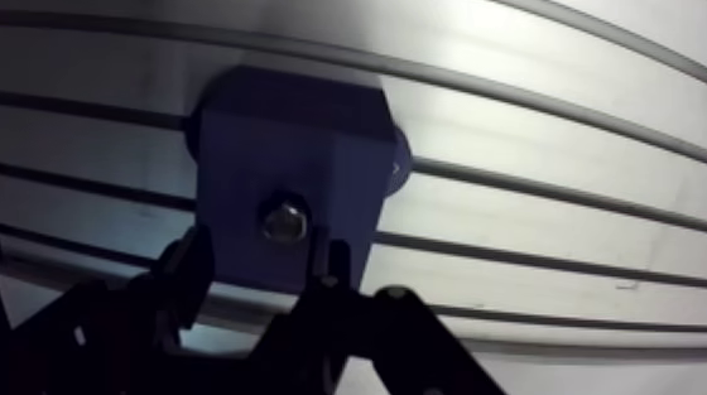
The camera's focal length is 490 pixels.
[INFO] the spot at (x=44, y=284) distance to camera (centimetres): 29
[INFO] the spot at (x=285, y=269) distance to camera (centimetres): 20
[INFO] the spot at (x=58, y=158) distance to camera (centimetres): 25
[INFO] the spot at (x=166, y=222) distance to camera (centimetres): 28
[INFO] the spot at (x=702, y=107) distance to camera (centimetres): 24
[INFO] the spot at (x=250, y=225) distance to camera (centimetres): 19
